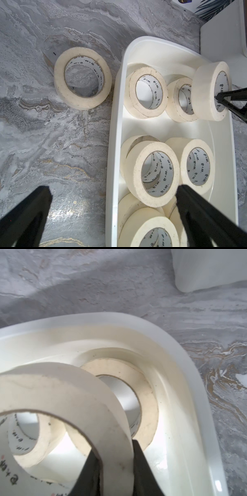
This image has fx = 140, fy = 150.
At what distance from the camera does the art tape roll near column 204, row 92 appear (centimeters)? Seen from the camera, the art tape roll near column 204, row 92 lies at a depth of 29.8 centimetres.
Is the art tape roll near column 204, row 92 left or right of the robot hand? The art tape roll near column 204, row 92 lies to the gripper's right.
